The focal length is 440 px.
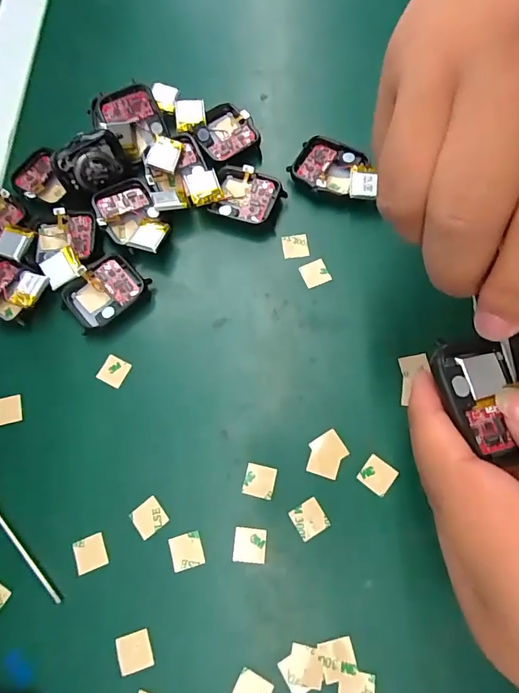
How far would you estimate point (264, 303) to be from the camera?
0.26 m

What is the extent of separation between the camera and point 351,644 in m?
0.20

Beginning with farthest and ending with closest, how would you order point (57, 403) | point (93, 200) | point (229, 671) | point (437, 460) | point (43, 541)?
point (93, 200), point (57, 403), point (43, 541), point (229, 671), point (437, 460)

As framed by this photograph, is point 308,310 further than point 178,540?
Yes

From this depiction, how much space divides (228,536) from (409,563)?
0.09 m

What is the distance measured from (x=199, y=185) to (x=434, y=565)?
24.1cm

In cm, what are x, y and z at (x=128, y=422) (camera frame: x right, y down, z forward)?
(-7.1, 4.1, 24.1)

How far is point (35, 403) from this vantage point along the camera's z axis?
0.25 meters

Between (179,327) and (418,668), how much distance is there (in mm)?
202

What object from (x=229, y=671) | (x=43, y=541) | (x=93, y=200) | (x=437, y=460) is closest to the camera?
(x=437, y=460)

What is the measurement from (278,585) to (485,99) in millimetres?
205

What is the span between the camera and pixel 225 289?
26.6 cm

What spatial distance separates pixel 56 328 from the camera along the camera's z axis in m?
0.26

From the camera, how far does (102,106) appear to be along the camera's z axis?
0.910ft

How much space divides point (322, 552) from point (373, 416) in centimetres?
7.1

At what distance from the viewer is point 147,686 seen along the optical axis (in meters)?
0.20

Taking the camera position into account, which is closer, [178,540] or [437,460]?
[437,460]

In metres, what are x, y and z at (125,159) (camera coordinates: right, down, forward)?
(-0.085, -0.119, 0.281)

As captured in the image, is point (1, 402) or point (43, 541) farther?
point (1, 402)

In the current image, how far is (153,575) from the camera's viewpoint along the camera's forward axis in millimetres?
213

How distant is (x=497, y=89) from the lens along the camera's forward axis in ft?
0.36

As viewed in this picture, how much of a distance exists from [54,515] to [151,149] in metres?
0.22

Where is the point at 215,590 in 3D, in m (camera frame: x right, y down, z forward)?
(-0.021, 0.115, 0.209)
